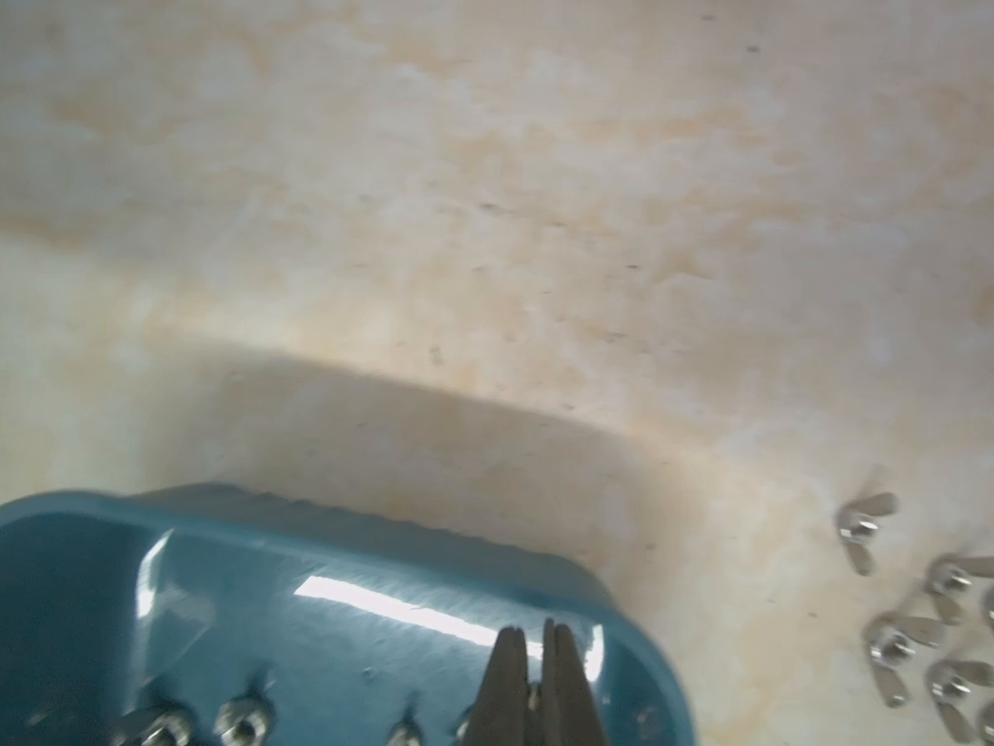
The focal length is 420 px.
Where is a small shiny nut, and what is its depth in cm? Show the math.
Position in the image: (246, 716)
Edge pixels: (215, 721), (272, 721)
Span in pixels = 272 - 215 = 57 px
True span ~ 2.5 cm
Distance = focal length * true span / span in pixels = 420 * 2.5 / 57 = 18.4 cm
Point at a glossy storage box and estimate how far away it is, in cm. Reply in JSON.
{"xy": [192, 594], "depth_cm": 18.9}
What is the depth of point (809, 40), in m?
0.179
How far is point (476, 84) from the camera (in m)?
0.181
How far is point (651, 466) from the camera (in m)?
0.187
